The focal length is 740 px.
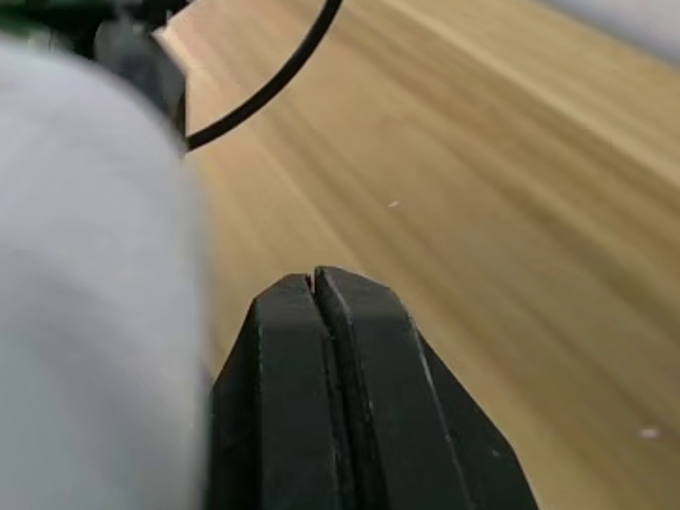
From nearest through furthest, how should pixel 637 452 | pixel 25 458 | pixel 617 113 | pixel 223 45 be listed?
pixel 25 458 → pixel 637 452 → pixel 617 113 → pixel 223 45

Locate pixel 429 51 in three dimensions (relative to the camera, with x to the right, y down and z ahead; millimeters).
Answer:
(61, -138, 498)

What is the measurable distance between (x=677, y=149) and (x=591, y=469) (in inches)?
6.54

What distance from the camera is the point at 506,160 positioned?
41.4 cm

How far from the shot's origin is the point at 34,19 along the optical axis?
0.495 ft

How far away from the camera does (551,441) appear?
31.5 centimetres

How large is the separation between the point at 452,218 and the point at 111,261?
34.2 cm

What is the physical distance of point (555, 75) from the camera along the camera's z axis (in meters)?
0.43

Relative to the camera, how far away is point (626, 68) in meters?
0.41

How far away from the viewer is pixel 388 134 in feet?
1.53

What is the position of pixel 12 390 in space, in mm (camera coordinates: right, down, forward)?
(-28, 12, 59)

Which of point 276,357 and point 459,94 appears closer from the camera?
point 276,357

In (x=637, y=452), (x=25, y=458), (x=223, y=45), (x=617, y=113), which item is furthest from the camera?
(x=223, y=45)

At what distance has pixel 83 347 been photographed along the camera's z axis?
0.220 ft

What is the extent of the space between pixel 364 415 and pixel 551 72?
0.41 metres

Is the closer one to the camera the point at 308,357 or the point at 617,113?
the point at 308,357

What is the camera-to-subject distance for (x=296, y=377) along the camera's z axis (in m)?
0.07

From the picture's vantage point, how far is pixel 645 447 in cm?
29.9

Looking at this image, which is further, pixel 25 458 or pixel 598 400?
pixel 598 400

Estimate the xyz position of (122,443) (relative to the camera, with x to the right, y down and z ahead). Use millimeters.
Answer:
(-20, 17, 66)

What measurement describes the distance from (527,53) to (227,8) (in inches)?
12.83

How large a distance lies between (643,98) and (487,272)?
5.01 inches

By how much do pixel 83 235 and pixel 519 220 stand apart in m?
0.33
